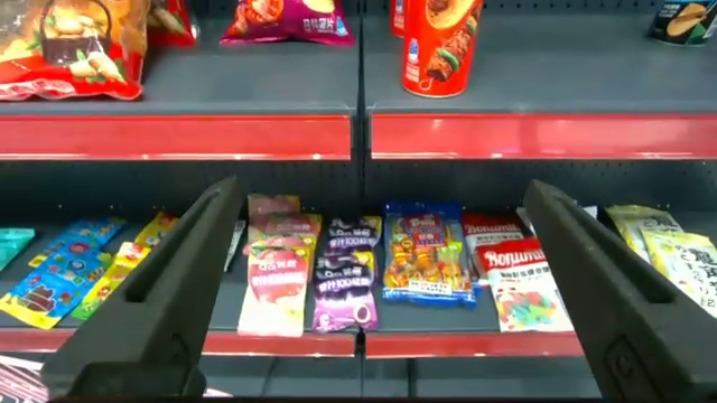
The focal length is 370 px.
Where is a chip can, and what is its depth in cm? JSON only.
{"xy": [441, 20], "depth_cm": 30.0}
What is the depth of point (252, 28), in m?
0.45
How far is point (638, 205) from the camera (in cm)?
81.4
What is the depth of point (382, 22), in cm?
51.4
